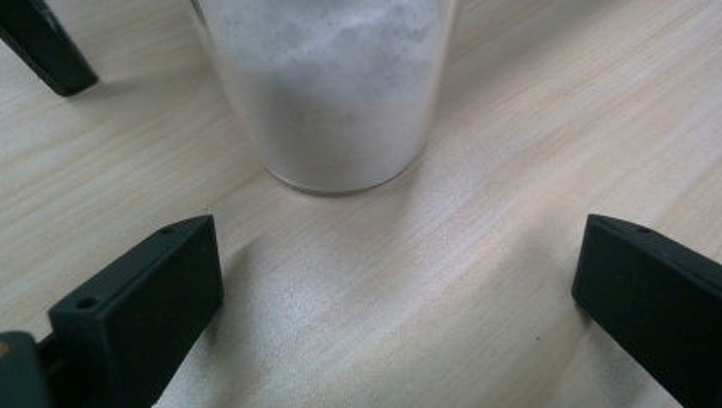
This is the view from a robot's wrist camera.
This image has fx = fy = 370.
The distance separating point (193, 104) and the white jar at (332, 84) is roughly 9.2 centimetres.
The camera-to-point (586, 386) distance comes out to 10.6 centimetres.
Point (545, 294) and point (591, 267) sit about 3.8 centimetres from each other.
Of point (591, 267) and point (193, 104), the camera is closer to point (591, 267).
